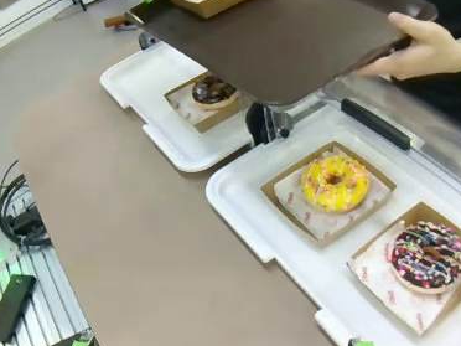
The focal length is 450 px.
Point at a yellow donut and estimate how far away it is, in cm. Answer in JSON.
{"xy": [335, 184], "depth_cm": 60.5}
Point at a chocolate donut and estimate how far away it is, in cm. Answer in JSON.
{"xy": [428, 254], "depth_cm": 48.3}
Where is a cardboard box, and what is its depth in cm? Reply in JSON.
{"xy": [268, 187], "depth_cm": 63.7}
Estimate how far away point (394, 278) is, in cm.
50.1
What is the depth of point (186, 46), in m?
0.59
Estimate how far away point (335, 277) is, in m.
0.54
